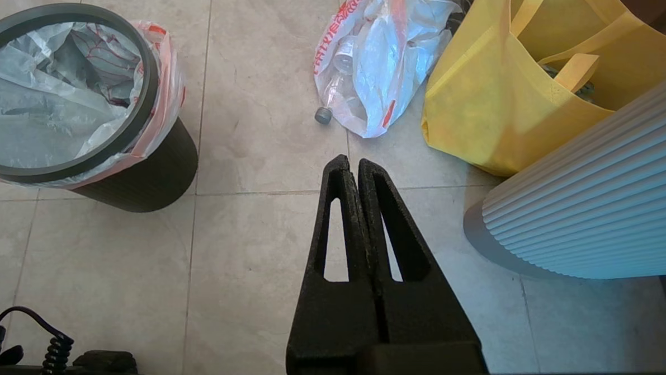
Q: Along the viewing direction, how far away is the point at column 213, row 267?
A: 25.6 inches.
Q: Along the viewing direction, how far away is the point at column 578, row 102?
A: 16.0 inches.
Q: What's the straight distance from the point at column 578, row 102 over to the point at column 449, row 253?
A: 13.8 inches.
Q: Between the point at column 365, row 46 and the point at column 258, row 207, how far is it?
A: 13.7 inches.
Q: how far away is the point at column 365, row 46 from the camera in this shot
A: 22.7 inches.
